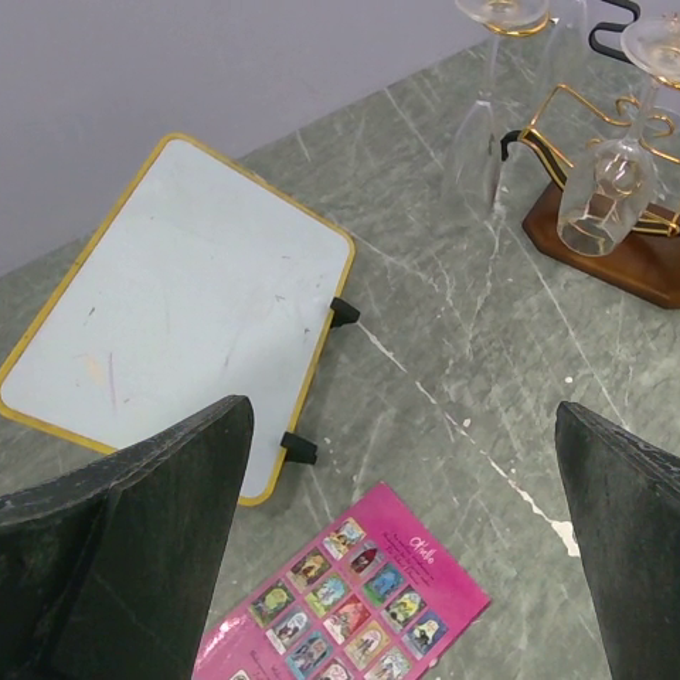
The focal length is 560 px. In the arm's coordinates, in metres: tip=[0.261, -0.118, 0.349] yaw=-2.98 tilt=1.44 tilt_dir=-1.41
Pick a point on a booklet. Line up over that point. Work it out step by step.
Booklet: at (370, 602)
Spot straight below the gripper: (409, 601)
Error right in the image ≈ -0.030 m
Error up in the image ≈ -0.002 m
Image right, in the arm's axes = (cos(yaw), sin(yaw)) = (cos(-2.98), sin(-2.98)) = (-0.987, -0.161)
Image up, in the arm's axes = (-sin(yaw), cos(yaw)) = (0.161, -0.987)
Move = error right · image right + error up · image up = -0.030 · (-0.987, -0.161) + (-0.002) · (0.161, -0.987) = (0.029, 0.007) m
Target = tip + move = (0.261, -0.118) + (0.029, 0.007) = (0.290, -0.111) m
Distance to move = √(0.029² + 0.007²) = 0.030 m
Lined up before moving (within 0.02 m)? 0.030 ≥ 0.02, so no
